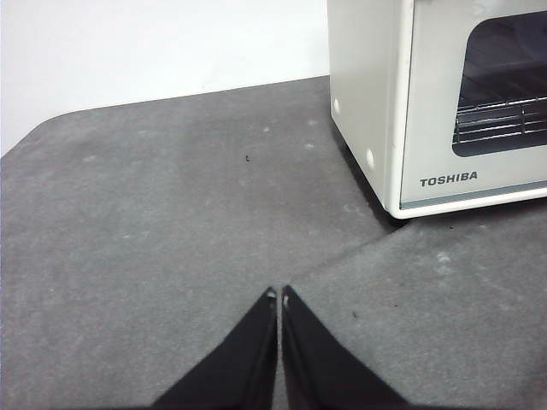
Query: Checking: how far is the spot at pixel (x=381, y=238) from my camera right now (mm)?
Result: 310
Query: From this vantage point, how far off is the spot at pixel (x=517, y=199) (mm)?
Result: 290
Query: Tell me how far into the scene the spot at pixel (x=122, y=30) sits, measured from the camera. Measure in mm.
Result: 601
